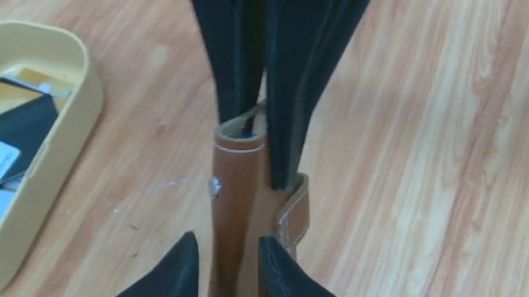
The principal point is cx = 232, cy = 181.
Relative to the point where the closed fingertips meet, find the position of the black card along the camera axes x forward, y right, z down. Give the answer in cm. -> (18.5, -14.2, -5.3)
